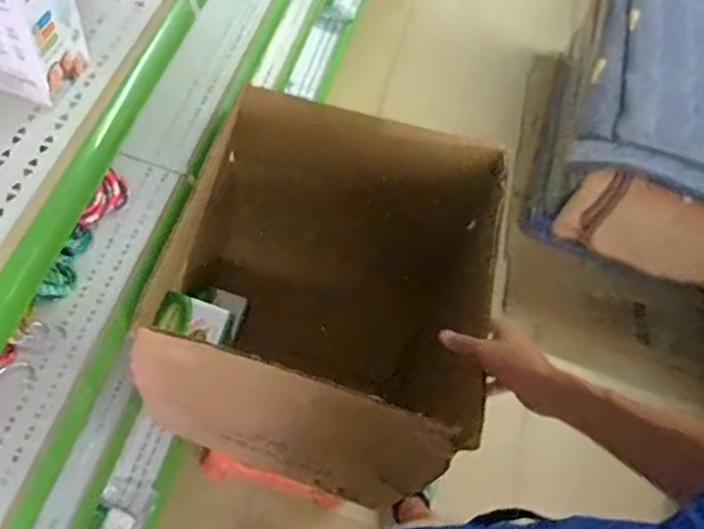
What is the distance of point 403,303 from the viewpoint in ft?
4.34

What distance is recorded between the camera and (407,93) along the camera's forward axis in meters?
2.54

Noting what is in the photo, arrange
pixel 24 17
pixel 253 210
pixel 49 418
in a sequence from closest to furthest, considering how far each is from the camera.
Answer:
pixel 24 17 → pixel 49 418 → pixel 253 210

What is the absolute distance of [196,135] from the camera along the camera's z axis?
2.791 feet

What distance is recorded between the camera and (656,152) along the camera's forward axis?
1559 mm

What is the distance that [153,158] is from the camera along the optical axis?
819 mm

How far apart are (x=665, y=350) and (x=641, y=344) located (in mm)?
60

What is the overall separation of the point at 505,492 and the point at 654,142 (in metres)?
0.98

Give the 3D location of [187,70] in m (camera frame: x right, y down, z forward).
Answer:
(-0.269, -0.316, 0.907)

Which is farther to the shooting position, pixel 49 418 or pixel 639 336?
pixel 639 336

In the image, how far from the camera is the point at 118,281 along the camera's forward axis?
73.1 cm

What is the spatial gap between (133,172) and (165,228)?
106mm

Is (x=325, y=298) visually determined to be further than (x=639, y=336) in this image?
No

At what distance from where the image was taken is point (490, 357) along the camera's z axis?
694 millimetres

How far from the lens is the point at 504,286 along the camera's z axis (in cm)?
191.1

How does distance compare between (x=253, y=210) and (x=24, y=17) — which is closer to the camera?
(x=24, y=17)

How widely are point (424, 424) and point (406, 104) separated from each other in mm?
2048

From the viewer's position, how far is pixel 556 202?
5.758 ft

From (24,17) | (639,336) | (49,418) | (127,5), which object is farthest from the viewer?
(639,336)

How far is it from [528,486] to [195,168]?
140.8 cm

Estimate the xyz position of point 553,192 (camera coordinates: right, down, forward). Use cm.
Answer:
(50.4, -20.1, 172.2)

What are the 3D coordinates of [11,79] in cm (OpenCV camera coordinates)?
(-27.7, -15.1, 42.8)

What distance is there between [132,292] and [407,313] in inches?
28.33
